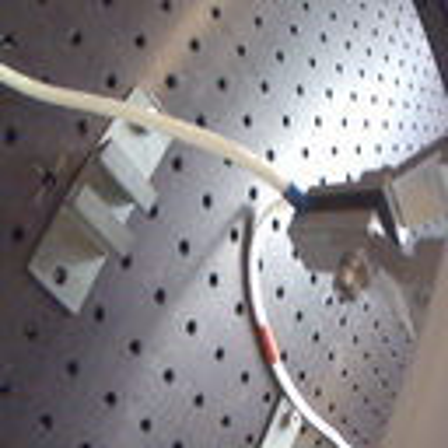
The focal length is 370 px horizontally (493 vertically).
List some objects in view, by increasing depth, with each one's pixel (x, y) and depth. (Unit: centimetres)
1. silver metal bracket: [89, 225]; 14.8 cm
2. white cable: [278, 208]; 22.9 cm

